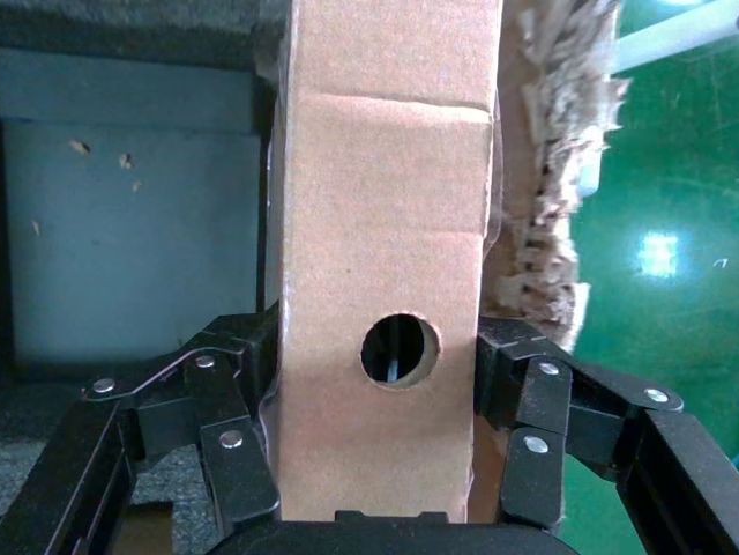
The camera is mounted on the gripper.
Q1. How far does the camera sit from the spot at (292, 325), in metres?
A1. ~0.124 m

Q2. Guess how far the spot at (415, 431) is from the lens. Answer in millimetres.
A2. ~132 mm

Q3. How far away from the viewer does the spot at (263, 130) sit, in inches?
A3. ~13.3 in

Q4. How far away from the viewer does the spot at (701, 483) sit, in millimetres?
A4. ~86 mm

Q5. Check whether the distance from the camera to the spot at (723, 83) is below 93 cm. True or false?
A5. True

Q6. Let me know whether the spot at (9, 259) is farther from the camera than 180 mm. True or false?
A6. True

